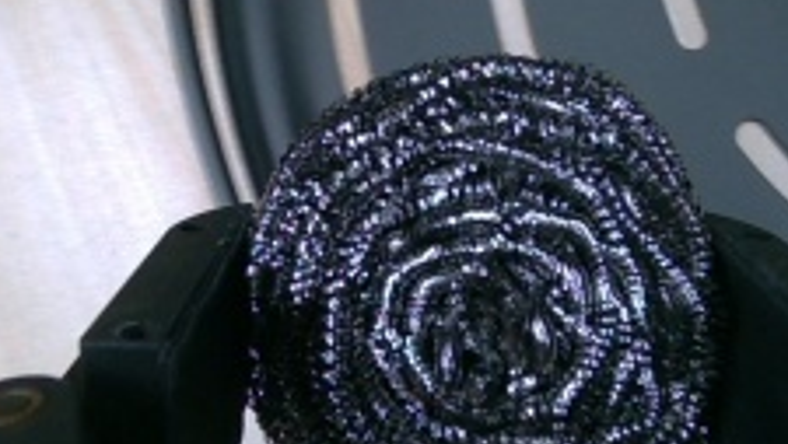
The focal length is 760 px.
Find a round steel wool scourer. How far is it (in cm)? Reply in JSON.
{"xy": [485, 354], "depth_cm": 6.7}
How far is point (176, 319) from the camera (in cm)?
6.8
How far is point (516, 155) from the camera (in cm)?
6.9
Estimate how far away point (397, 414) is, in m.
0.07
